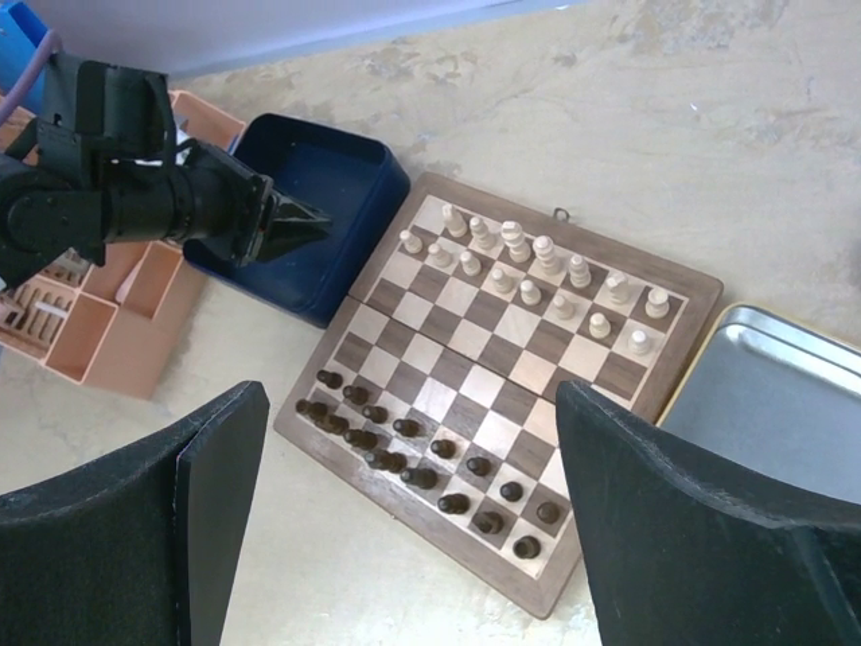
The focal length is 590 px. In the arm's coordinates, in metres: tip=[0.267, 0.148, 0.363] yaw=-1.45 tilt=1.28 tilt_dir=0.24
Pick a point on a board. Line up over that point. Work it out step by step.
Board: at (458, 355)
Going straight down, the gripper lands at: (580, 499)
Offset right in the picture ≈ -0.087 m
Offset up in the picture ≈ 0.119 m
Picture right, in the arm's axes = (cos(yaw), sin(yaw)) = (cos(-1.45), sin(-1.45)) = (0.121, -0.993)
Picture up, in the arm's axes = (-sin(yaw), cos(yaw)) = (0.993, 0.121)
Move = offset right × picture right + offset up × picture up = -0.087 × (0.121, -0.993) + 0.119 × (0.993, 0.121) = (0.108, 0.101) m
New position = tip + move = (0.267, 0.148) + (0.108, 0.101) = (0.375, 0.249) m
Distance to move = √(0.108² + 0.101²) = 0.148 m
Lined up before moving (within 0.02 m)? 0.148 ≥ 0.02, so no
